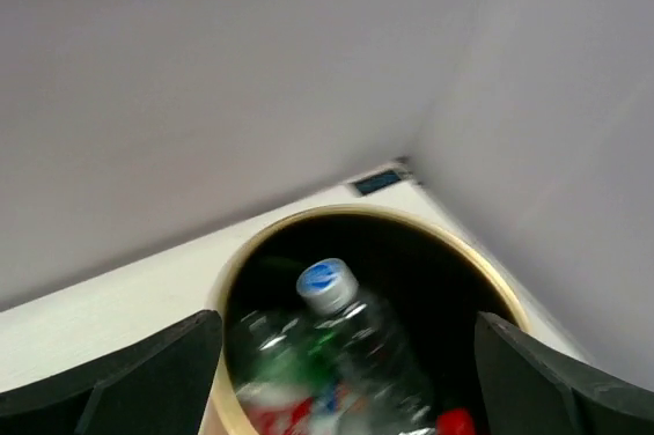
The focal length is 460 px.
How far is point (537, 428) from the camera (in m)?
0.094
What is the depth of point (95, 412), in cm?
8.3
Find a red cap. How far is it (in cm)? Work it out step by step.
Pixel: (456, 432)
Edges: (438, 432), (475, 432)
Apparent size = 475 - 438 = 37 px
True size ≈ 2.8 cm
Distance from the camera = focal length × true size / apparent size = 460 × 2.8 / 37 = 34.8 cm
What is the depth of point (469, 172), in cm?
76.8
